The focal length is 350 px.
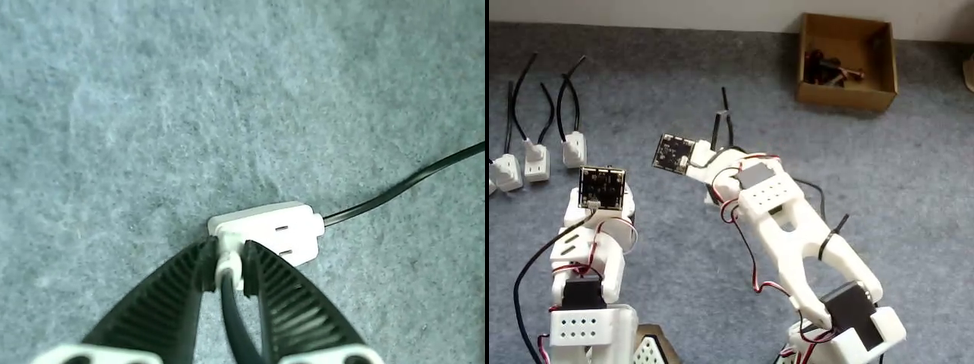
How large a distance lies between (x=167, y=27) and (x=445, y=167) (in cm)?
17.3

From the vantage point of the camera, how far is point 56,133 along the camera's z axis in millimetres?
148

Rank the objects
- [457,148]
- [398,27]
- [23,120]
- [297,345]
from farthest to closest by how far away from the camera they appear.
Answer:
[457,148] > [398,27] > [23,120] > [297,345]

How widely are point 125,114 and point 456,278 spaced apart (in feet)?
0.735

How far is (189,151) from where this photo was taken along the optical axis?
6.50 inches

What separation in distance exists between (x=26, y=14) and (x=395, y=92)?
0.184m

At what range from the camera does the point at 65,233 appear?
151 millimetres

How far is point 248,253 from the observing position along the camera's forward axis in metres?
0.121

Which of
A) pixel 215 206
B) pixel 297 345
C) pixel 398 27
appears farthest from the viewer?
pixel 398 27

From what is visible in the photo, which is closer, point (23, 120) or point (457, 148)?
point (23, 120)

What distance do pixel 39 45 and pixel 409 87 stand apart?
0.189m

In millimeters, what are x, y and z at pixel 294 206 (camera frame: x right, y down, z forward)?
(25, 12, 165)

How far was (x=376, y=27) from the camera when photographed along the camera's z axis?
192mm

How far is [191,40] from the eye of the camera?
0.162 meters

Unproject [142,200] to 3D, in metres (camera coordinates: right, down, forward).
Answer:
(-0.045, 0.009, 0.160)

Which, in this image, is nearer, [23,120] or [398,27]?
[23,120]

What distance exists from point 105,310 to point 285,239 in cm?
8.8

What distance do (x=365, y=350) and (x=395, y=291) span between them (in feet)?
0.488

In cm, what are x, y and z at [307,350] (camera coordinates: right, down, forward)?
(1.5, 3.8, 7.9)

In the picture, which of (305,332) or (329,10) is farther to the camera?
(329,10)

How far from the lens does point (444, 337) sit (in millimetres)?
224

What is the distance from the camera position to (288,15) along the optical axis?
0.576 feet

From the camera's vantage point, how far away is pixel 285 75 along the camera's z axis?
177 millimetres
